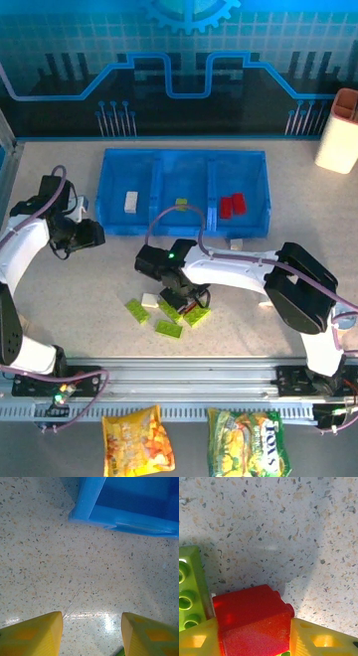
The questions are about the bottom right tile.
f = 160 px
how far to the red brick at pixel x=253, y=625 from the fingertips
16 mm

